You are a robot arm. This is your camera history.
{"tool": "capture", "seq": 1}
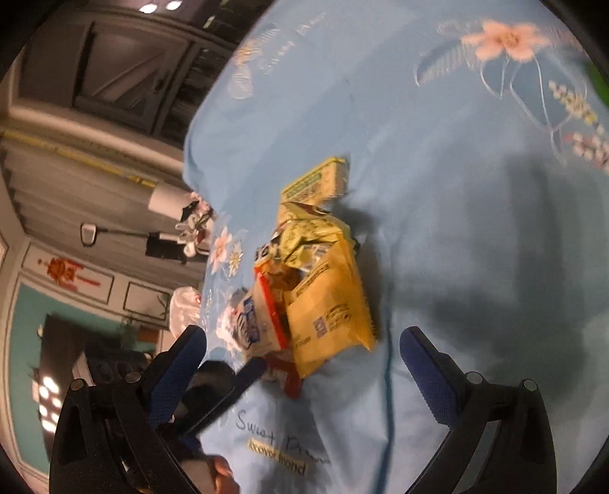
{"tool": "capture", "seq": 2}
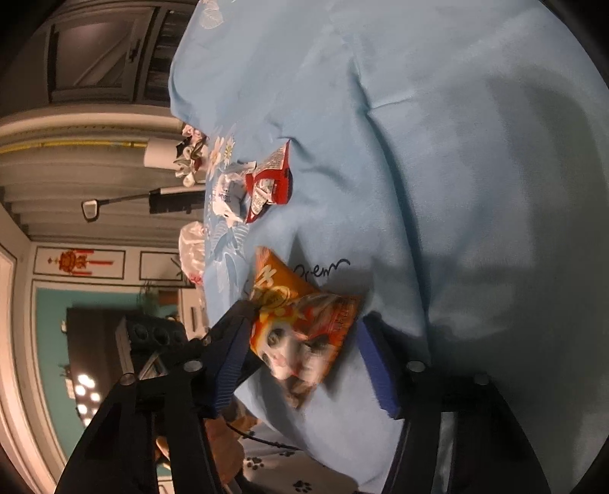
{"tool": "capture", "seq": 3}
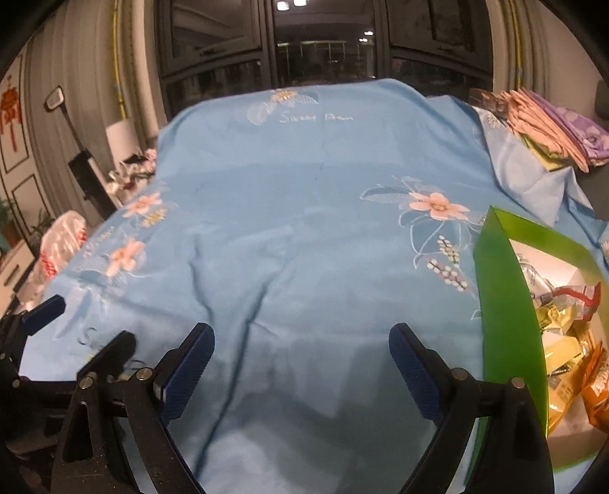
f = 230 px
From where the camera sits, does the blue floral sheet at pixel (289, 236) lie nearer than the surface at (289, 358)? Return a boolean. false
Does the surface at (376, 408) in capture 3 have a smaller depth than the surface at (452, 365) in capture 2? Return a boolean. false
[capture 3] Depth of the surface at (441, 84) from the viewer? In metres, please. 0.812m
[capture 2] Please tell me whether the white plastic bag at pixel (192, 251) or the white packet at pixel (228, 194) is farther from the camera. the white plastic bag
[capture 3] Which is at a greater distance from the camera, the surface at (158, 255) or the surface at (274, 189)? the surface at (274, 189)
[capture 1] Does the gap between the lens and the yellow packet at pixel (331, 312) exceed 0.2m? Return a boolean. false
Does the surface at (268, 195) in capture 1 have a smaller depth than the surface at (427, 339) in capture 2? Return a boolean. false
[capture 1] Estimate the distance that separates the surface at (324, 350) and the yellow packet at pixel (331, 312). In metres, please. 0.027m
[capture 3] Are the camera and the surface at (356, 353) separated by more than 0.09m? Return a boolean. true
